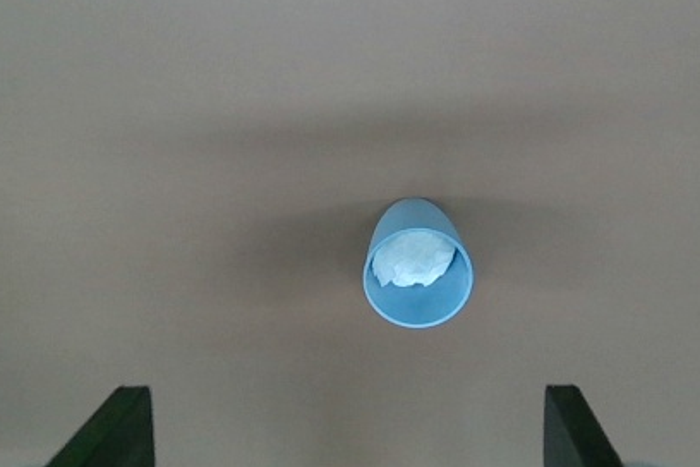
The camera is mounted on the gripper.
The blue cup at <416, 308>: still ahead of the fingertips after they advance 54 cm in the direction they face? no
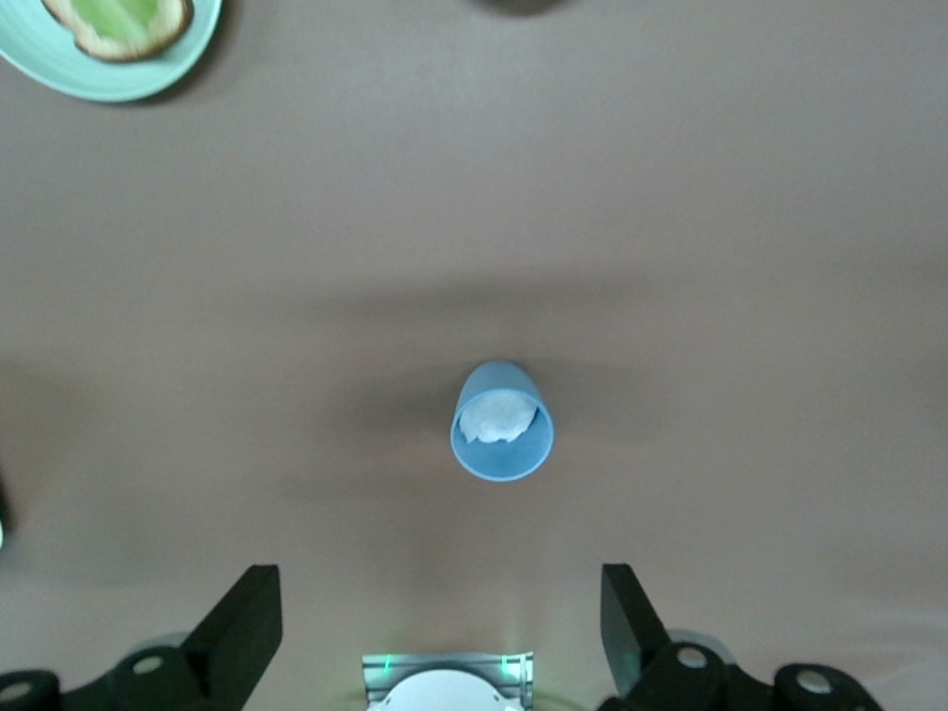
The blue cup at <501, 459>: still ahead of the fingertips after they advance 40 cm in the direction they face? no
